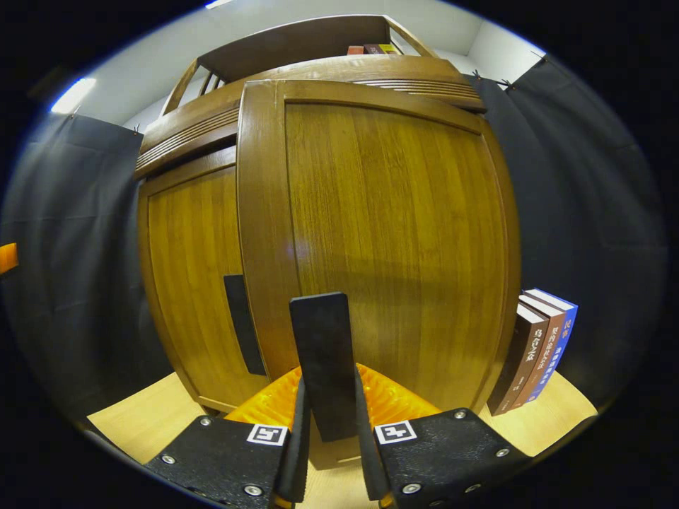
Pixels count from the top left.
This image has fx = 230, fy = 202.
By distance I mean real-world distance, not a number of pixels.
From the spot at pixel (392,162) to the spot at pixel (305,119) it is 8 cm.
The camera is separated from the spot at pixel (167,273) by 28 cm.
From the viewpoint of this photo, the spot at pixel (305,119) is 15 cm away.
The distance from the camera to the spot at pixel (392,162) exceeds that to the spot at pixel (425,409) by 9 cm.
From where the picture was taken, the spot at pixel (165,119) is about 25 cm away.
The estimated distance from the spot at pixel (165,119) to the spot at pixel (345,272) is 46 cm.
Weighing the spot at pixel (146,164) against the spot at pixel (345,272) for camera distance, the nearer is the spot at pixel (345,272).
